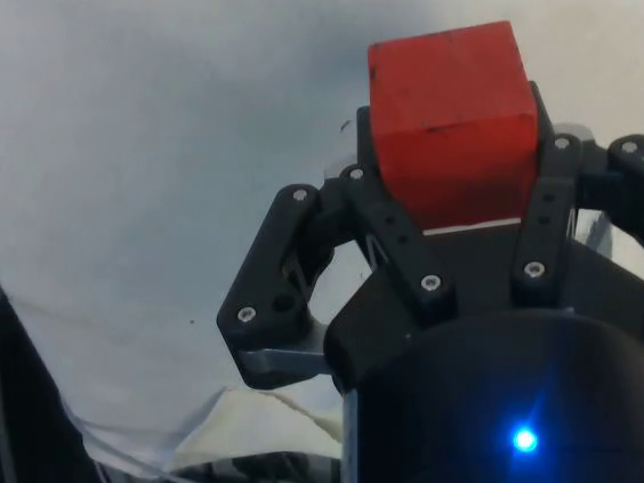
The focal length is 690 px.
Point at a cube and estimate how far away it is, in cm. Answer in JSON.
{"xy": [453, 119], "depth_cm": 17.0}
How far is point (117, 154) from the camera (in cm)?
38.4
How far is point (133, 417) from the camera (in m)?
0.593
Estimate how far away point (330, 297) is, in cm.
46.9
